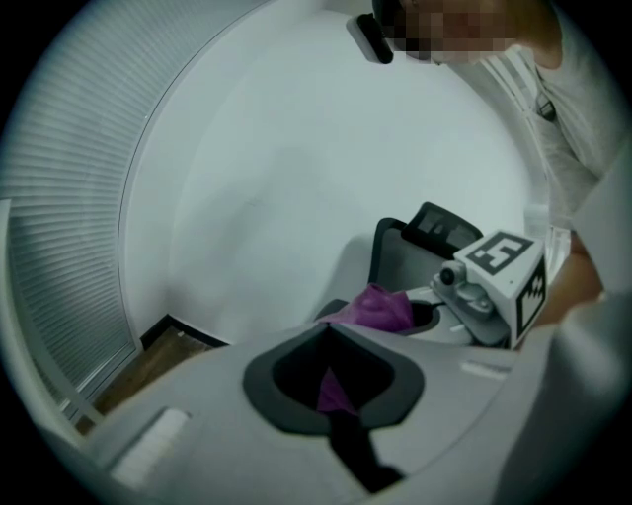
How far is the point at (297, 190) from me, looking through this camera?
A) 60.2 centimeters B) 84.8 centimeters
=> A
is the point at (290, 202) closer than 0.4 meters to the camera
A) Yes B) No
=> B
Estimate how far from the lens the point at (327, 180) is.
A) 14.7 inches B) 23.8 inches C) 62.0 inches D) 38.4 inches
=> B
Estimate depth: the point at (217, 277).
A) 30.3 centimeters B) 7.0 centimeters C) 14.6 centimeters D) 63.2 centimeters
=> D
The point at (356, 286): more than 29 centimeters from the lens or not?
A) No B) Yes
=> B
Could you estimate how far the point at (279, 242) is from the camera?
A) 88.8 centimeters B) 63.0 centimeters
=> B
